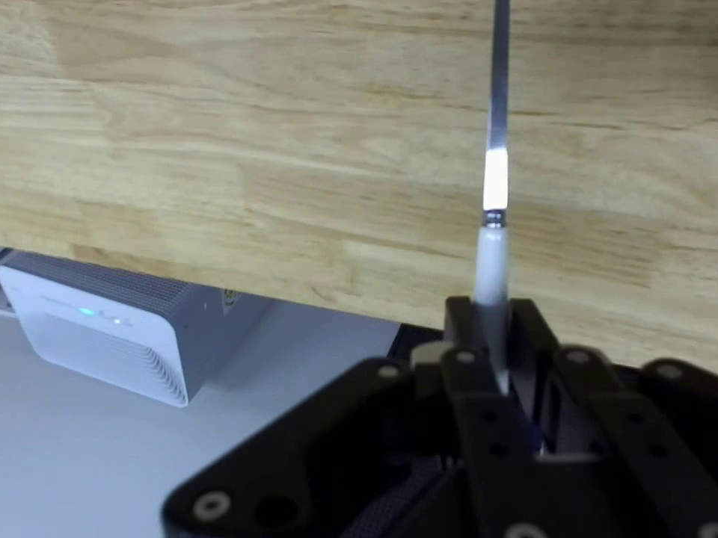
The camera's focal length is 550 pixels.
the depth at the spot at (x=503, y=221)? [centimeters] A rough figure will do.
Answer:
16
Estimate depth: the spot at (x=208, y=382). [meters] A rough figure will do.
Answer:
1.08
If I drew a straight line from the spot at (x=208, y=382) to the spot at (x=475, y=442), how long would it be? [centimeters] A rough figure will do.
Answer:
105
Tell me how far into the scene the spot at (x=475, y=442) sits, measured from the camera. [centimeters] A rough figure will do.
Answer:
9
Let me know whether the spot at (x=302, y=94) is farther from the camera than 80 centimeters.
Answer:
Nope.
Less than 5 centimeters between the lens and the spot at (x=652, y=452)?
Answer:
Nope.
